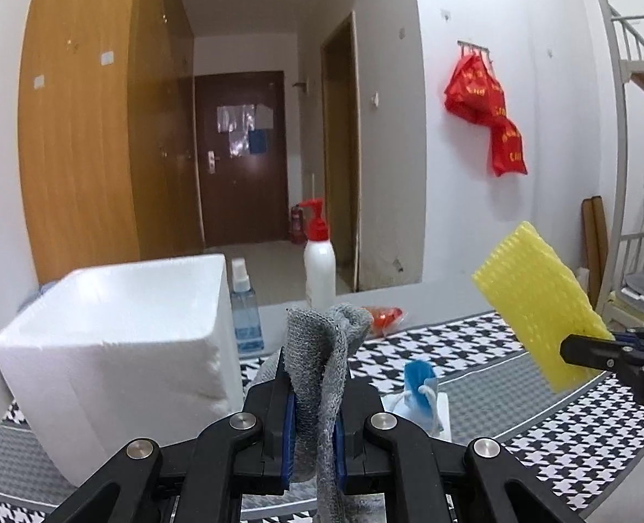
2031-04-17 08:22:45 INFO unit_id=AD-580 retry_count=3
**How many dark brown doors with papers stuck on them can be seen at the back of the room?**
There is one dark brown door with papers on it.

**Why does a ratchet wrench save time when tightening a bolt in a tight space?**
It can swing back without turning the bolt, so you don't have to lift it off and refit it after each stroke.

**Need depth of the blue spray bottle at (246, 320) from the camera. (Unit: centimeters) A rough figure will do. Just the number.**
44

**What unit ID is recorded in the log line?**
AD-580

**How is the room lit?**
Fairly bright, soft indoor light

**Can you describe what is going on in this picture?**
Black gripper jaws hold a piece of grey knitted fabric over a table with a black and white patterned cover, while another black gripper at the right holds a bumpy yellow sheet. A white box and some bottles stand on the table. Behind it are a wooden cabinet, a dark door and red bags hanging on a white wall.

